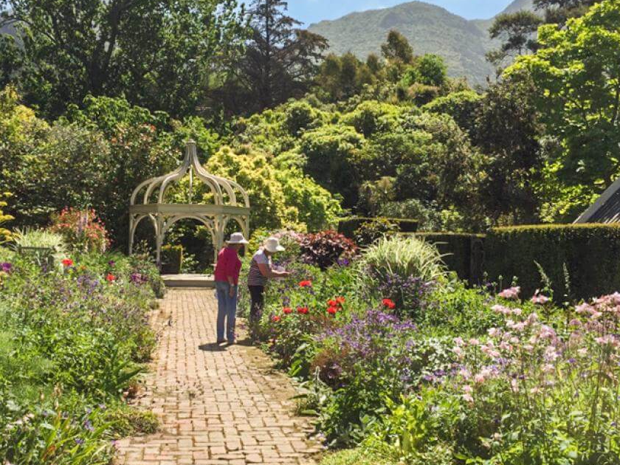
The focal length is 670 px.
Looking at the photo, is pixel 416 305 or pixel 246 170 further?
pixel 246 170

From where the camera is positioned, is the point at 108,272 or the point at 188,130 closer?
the point at 108,272

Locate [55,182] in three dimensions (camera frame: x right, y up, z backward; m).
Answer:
(-8.32, 1.63, -21.24)

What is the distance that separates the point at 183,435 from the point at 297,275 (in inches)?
279

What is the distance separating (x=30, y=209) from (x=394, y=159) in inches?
790

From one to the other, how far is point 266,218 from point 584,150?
11.5m

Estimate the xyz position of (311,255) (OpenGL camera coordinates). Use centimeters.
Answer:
(3, -53, -1543)

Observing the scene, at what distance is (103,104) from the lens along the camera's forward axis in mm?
27872

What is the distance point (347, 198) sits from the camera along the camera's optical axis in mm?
36287

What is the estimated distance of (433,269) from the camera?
394 inches

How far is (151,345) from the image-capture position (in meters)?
8.83

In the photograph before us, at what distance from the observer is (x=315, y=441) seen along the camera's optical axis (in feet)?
18.5

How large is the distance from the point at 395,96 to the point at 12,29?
24.9m

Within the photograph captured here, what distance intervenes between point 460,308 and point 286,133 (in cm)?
3373

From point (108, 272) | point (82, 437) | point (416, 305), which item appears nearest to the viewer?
point (82, 437)

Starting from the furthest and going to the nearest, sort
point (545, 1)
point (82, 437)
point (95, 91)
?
point (545, 1) > point (95, 91) > point (82, 437)

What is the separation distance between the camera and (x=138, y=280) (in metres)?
12.8

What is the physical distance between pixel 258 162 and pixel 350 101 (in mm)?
20781

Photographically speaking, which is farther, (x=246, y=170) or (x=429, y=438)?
(x=246, y=170)

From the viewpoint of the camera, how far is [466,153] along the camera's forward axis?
82.2 ft

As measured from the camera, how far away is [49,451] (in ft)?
13.6

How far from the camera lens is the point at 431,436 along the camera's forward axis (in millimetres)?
4939

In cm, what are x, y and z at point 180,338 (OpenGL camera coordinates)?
(-207, -169, -1058)
